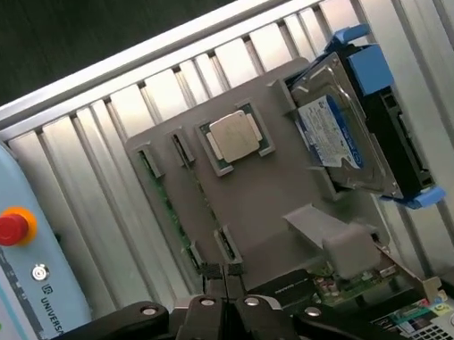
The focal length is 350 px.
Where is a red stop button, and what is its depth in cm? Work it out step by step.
Position in the image: (10, 228)
Edges: (10, 213), (10, 245)
Span in the image = 245 − 213 = 32 px
Physical span ≈ 2.9 cm
Depth = focal length × physical span / span in the image = 350 × 2.9 / 32 = 31.7 cm
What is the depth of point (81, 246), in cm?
37.2
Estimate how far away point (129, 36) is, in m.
1.211
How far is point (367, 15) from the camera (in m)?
0.367
